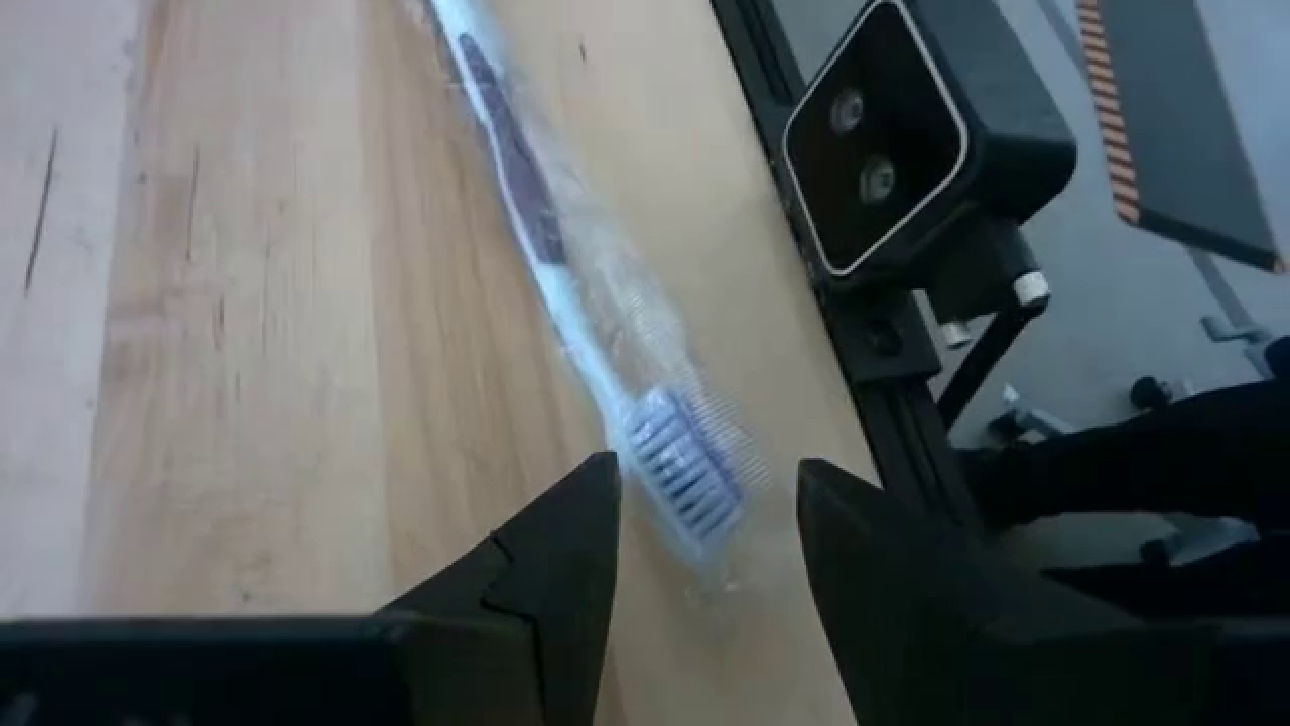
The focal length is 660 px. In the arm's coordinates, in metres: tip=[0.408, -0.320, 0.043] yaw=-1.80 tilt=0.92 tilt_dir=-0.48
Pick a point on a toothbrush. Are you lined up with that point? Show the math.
Toothbrush: at (670, 424)
Where the gripper would land if it went straight down: (687, 504)
Error right in the picture ≈ -0.003 m
Error up in the picture ≈ 0.015 m
Picture right, in the arm's axes = (cos(yaw), sin(yaw)) = (cos(-1.80), sin(-1.80)) = (-0.227, -0.974)
Picture up, in the arm's axes = (-sin(yaw), cos(yaw)) = (0.974, -0.227)
Move = error right × picture right + error up × picture up = -0.003 × (-0.227, -0.974) + 0.015 × (0.974, -0.227) = (0.015, 0.000) m
Goal = tip + move = (0.408, -0.320) + (0.015, 0.000) = (0.423, -0.320) m
Distance to move = √(0.015² + 0.000²) = 0.015 m
Lined up (within 0.02 m)? 0.015 < 0.02, so yes
